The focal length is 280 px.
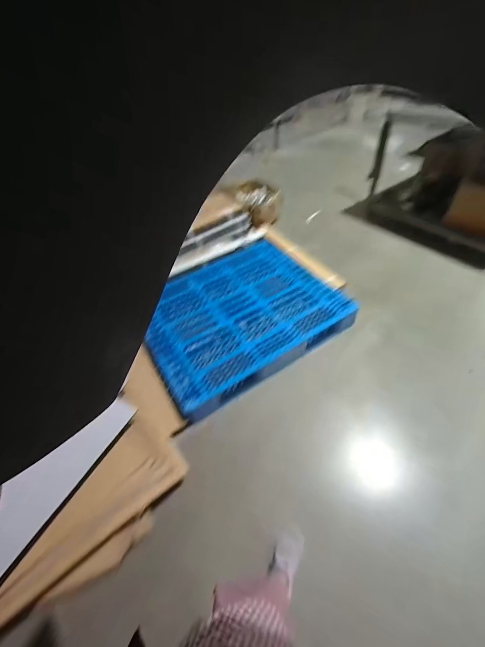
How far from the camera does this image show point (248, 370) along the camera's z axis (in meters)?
1.437

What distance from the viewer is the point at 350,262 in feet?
7.857

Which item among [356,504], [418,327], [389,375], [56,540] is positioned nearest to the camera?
[56,540]

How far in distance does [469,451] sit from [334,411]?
64.6 cm

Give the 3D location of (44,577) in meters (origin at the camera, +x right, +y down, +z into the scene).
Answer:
(-0.660, 0.846, 0.936)

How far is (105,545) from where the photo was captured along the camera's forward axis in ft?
3.486

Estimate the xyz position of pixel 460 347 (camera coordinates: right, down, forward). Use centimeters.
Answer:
(121.4, 13.4, 157.0)

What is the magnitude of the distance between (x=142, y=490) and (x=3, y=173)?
1.223 meters

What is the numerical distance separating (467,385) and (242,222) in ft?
5.651

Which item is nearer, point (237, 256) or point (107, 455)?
point (107, 455)

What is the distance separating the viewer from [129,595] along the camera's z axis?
68.9cm

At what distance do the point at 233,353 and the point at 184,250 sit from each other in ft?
2.727

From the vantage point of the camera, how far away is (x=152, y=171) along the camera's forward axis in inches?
12.49

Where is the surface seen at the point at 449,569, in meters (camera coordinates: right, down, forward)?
(0.909, 1.080, 1.233)

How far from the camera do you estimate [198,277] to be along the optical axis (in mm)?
1783

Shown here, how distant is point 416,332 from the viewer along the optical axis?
1.825 m

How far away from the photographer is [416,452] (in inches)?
59.54

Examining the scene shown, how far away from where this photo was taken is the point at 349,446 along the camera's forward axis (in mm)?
1661

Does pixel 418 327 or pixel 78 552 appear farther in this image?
pixel 418 327

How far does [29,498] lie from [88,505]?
24.3cm

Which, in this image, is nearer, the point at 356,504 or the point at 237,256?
the point at 356,504

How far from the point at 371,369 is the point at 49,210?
6.127ft

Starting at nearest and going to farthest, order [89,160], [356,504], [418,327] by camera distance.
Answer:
1. [89,160]
2. [356,504]
3. [418,327]
